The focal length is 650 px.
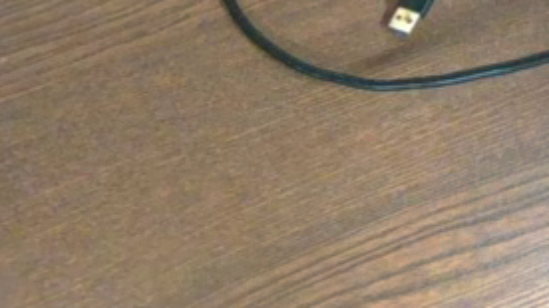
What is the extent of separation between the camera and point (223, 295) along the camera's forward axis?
1.045 ft

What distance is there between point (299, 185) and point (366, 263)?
49 mm

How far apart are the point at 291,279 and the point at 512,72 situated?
15.3 cm

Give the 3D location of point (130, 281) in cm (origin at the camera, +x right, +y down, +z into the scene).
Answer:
(-7.0, 6.1, 31.9)

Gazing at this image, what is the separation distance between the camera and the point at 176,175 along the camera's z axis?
32.6 cm

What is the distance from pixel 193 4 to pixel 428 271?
0.587 feet

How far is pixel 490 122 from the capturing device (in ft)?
1.076

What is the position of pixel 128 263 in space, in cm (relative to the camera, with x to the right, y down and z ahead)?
(-7.2, 5.3, 32.0)

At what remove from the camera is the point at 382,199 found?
324 mm

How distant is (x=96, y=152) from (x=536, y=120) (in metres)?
0.222

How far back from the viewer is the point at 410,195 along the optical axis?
1.062 ft

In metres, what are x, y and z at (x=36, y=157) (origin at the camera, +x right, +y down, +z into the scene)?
(-0.122, 0.002, 0.327)

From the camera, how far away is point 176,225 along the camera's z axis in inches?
12.70

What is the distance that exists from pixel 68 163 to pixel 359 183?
0.146 m

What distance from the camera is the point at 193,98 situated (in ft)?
1.085

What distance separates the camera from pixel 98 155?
327 mm

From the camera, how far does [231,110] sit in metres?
0.329

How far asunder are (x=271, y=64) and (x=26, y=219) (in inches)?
5.75
